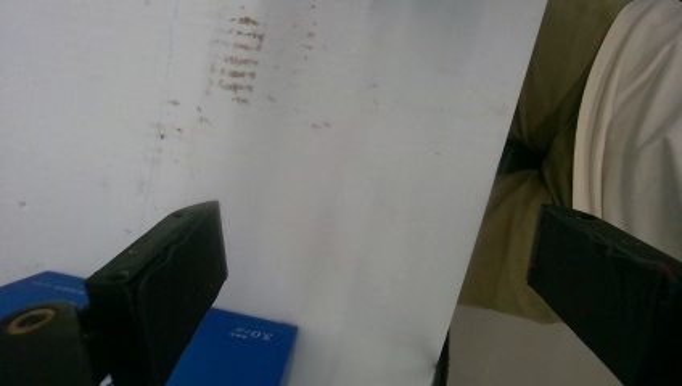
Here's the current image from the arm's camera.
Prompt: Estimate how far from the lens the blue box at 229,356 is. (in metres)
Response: 0.269 metres

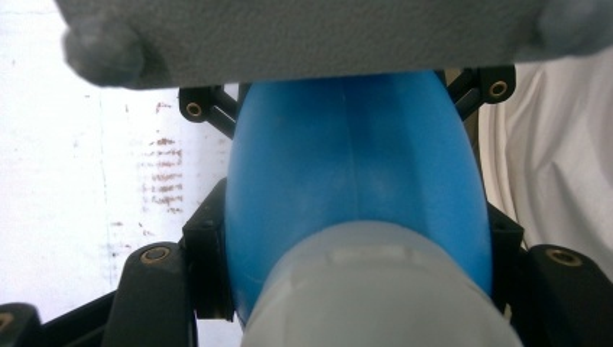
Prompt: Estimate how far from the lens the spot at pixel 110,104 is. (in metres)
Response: 0.294 metres

